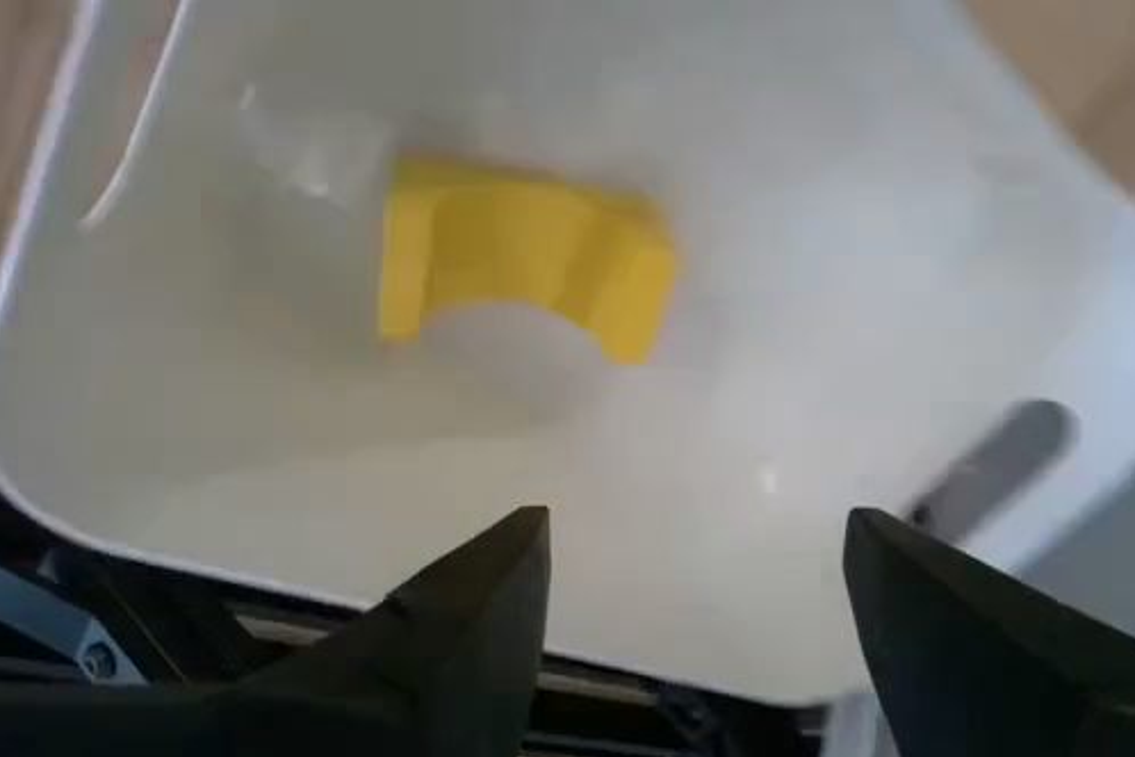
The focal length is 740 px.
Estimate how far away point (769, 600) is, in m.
0.203
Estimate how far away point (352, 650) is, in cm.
6.4
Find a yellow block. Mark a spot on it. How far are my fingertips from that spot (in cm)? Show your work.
Where the fingertips would meet: pixel (711, 546), depth ≈ 11.0 cm
Yellow block: pixel (497, 235), depth ≈ 17.6 cm
Ahead = object depth - fingertip depth = 17.6 - 11.0 = 6.6 cm
Right of the fingertips ≈ -4.5 cm
Down from the fingertips ≈ -6.2 cm
Distance = sqrt(ahead^2 + right^2 + down^2) = sqrt(6.6^2 + (-4.5)^2 + (-6.2)^2) = 10.1 cm
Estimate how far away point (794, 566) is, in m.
0.211
